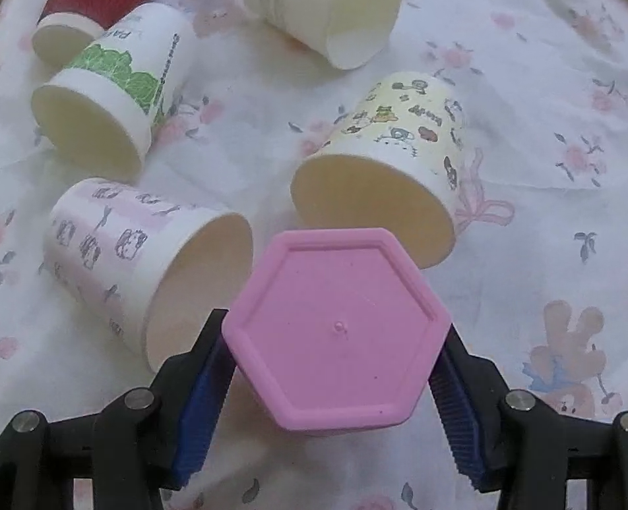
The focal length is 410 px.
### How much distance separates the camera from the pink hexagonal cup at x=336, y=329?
Approximately 88 mm

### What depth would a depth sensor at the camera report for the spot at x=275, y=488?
Approximately 155 mm

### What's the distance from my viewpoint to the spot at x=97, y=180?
Approximately 153 mm

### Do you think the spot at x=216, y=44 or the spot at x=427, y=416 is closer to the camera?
The spot at x=427, y=416

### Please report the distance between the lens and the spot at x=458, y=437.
Approximately 83 mm

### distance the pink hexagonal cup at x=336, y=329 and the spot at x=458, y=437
Approximately 39 mm

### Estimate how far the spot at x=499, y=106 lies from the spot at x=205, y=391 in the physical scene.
Approximately 224 mm

